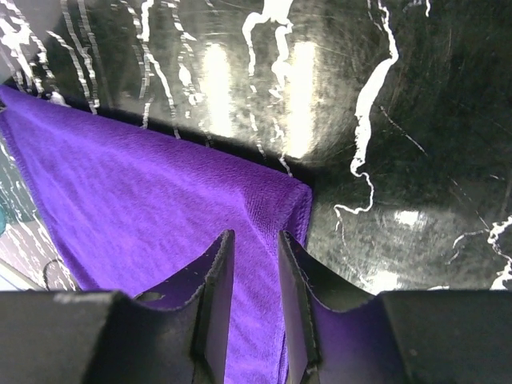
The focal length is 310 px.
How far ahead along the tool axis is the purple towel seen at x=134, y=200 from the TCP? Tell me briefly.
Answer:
Around 67 mm forward.
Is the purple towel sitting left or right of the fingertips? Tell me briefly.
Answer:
Looks like left.
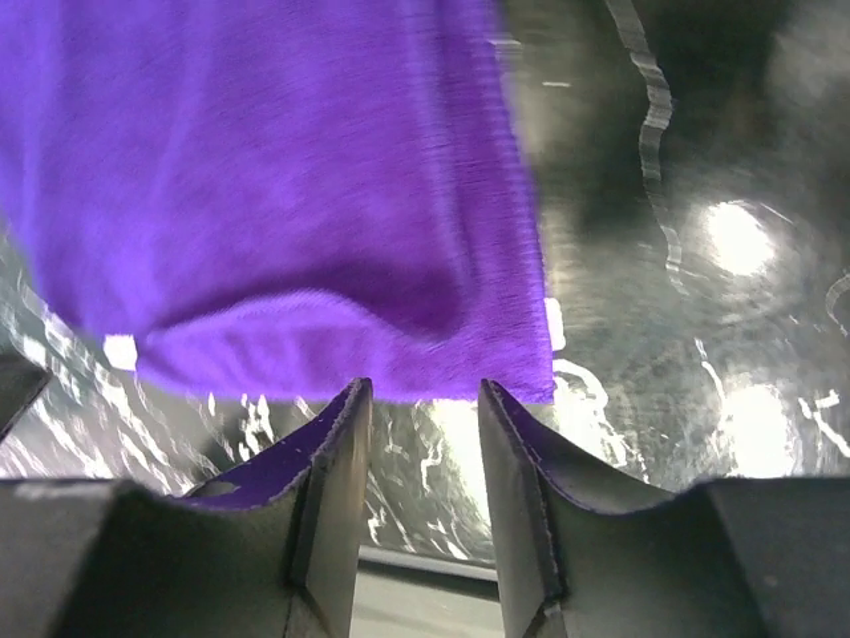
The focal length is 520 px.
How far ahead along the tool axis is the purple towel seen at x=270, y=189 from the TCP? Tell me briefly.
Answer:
Around 88 mm forward.
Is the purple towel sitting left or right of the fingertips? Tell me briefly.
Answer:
Looks like left.
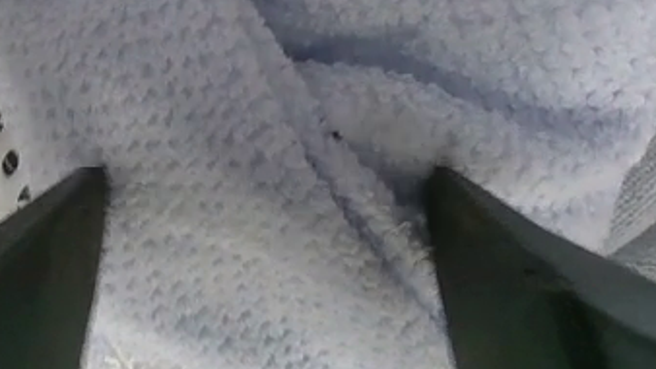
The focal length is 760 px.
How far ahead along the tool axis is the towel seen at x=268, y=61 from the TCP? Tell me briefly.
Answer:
Around 8 mm forward.
